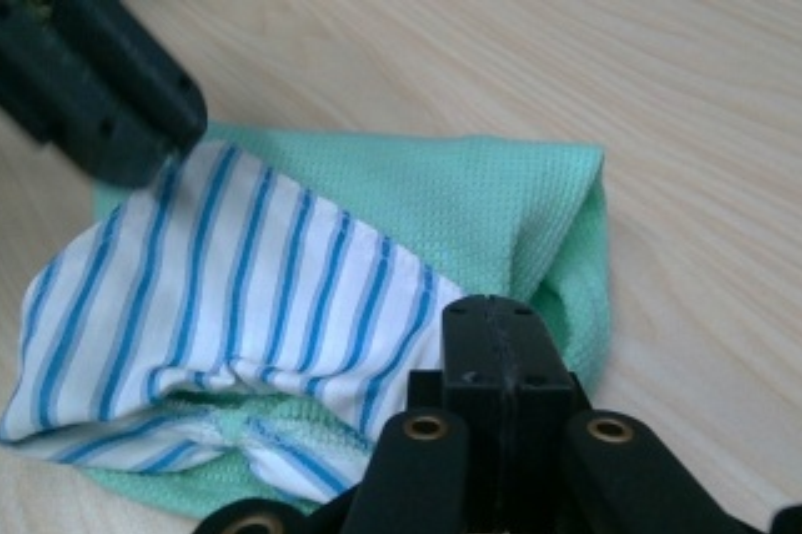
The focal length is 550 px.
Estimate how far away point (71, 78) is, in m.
0.11
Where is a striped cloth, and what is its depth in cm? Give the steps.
Pixel: (231, 293)
Endpoints: (146, 471), (312, 192)
Size in the image = sqrt((312 - 146)^2 + (471 - 192)^2) = 325 px
Physical size: about 8.9 cm
Distance = focal length * physical size / size in the image = 550 * 8.9 / 325 = 15.1 cm
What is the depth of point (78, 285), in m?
0.15
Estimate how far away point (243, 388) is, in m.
0.14
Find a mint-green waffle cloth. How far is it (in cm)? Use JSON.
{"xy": [488, 203], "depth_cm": 15.4}
